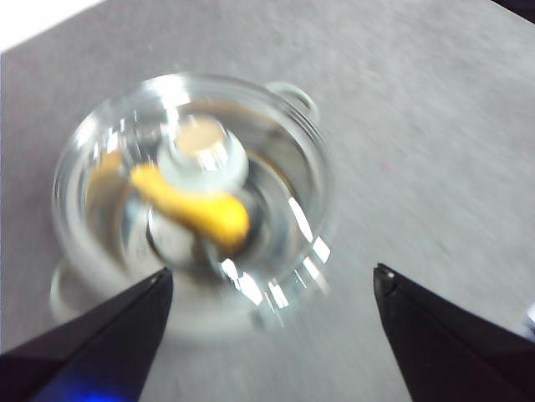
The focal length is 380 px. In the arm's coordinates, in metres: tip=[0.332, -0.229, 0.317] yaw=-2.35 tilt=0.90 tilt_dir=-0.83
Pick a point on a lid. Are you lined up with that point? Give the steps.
Lid: pixel (285, 167)
Where the gripper would land if lowered straight down: (257, 378)
Gap right in the image ≈ 0.027 m
Gap up in the image ≈ 0.203 m
Image right, in the arm's axes = (cos(yaw), sin(yaw)) = (cos(-2.35), sin(-2.35)) = (-0.703, -0.711)
Image up, in the arm's axes = (-sin(yaw), cos(yaw)) = (0.711, -0.703)
Move = gap right × image right + gap up × image up = 0.027 × (-0.703, -0.711) + 0.203 × (0.711, -0.703) = (0.125, -0.162) m
Goal = tip + move = (0.332, -0.229) + (0.125, -0.162) = (0.457, -0.391) m
Distance to move = √(0.125² + (-0.162)²) = 0.205 m
Lined up (within 0.02 m)? 0.205 ≥ 0.02, so no
